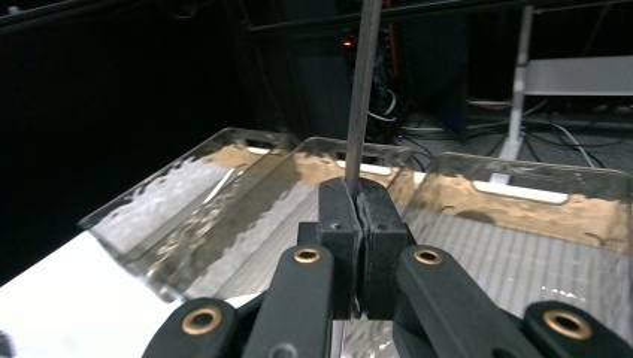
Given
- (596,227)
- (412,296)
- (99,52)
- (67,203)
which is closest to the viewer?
(412,296)

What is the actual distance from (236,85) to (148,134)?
0.479 meters

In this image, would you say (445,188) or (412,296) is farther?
(445,188)

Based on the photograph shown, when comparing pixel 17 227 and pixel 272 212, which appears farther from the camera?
pixel 17 227

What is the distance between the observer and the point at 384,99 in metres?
1.739

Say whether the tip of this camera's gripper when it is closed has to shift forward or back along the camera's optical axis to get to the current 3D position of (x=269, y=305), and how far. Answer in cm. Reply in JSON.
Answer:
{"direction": "back", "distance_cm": 5.7}

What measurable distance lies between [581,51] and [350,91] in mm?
959

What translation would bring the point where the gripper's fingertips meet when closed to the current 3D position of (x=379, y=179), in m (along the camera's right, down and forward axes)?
(0.074, -0.006, 0.313)

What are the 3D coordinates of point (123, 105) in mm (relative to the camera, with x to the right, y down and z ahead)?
(-633, -243, 1059)

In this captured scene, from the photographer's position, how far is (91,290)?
0.424m

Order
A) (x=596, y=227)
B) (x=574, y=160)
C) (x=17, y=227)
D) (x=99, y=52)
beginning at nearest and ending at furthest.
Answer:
1. (x=596, y=227)
2. (x=17, y=227)
3. (x=99, y=52)
4. (x=574, y=160)

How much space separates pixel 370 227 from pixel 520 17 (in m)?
1.690

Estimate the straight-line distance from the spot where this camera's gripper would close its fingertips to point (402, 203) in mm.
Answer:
259

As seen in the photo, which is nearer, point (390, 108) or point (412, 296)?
point (412, 296)

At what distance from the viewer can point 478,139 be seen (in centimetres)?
159.0

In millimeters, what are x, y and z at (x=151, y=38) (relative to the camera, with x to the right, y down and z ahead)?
(-571, -489, 1118)

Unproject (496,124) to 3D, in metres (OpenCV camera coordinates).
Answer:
(0.890, -0.269, 1.596)

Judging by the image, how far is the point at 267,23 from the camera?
1.285 m

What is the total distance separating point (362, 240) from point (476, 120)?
180.6cm

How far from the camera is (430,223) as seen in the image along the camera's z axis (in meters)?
0.360

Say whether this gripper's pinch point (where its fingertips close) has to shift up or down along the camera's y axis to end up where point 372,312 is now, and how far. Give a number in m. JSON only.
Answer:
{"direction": "down", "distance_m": 0.026}

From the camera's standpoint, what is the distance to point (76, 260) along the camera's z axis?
0.485 metres

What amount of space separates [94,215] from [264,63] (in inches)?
44.41

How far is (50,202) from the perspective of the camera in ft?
2.869

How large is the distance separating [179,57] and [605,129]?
180.7 cm

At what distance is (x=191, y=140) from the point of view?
129.4cm

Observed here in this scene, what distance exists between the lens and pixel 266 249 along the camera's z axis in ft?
1.317
